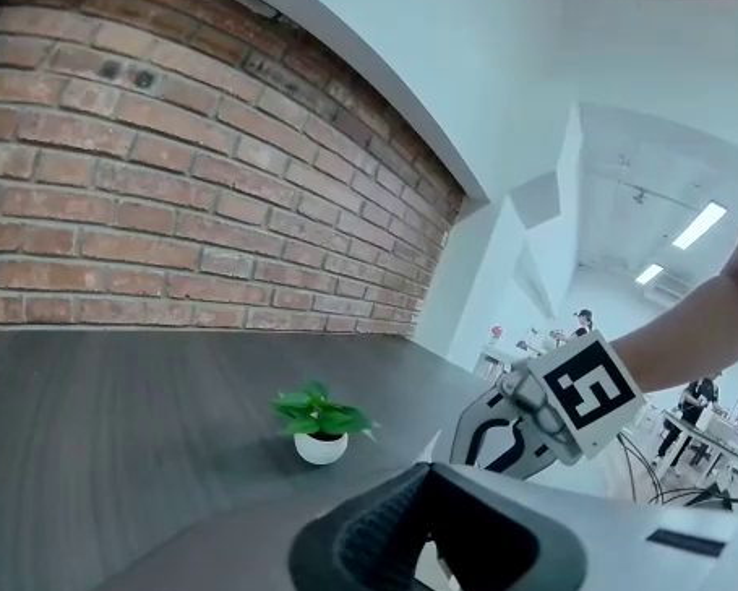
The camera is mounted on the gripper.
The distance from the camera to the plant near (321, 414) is 24.4 centimetres.
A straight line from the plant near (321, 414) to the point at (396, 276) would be 68.3 centimetres long.
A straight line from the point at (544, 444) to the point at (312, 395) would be 24.6 centimetres long.
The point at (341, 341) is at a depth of 70.2 centimetres.
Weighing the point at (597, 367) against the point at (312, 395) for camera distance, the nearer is the point at (597, 367).
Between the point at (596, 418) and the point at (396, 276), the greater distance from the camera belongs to the point at (396, 276).
